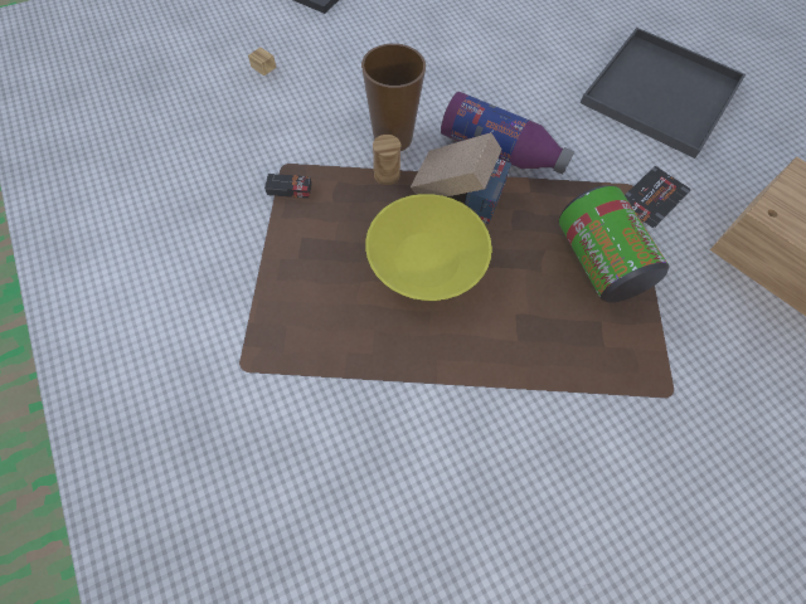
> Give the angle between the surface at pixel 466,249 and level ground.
39°
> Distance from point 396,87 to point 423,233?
0.162m
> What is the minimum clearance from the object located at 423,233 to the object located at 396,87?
0.096m
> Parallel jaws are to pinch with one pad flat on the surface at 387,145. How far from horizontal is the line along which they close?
90°
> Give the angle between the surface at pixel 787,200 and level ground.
0°
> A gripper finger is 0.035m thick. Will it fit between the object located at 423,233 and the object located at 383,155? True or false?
true
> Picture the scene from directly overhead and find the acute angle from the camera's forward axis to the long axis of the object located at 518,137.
64°
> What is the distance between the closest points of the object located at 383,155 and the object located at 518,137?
0.070m
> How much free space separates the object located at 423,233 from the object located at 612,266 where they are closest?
0.085m
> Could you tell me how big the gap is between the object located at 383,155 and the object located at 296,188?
0.078m
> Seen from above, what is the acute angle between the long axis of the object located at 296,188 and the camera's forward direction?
89°
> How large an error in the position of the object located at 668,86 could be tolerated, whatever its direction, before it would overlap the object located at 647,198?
0.046m
